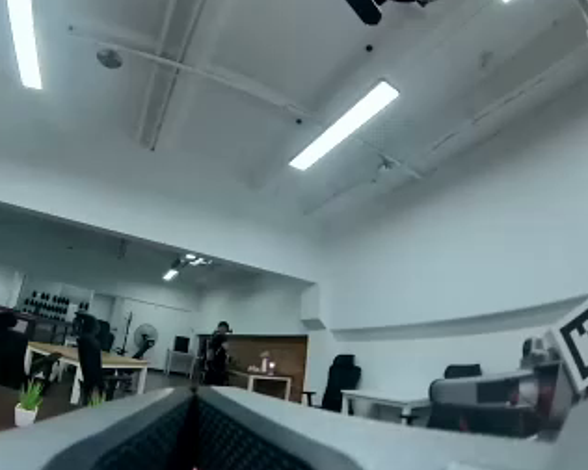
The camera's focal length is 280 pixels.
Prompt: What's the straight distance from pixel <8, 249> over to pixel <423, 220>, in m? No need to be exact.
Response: Looks like 5.66 m.

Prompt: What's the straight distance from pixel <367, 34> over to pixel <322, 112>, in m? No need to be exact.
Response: Looks like 0.91 m.

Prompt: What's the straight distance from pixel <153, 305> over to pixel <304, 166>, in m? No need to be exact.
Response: Looks like 3.33 m.

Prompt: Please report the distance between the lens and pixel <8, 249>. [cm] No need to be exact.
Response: 273 cm or so.

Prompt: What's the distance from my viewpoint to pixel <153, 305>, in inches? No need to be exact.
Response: I'd say 163 in.

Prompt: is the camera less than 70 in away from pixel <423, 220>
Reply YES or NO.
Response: NO

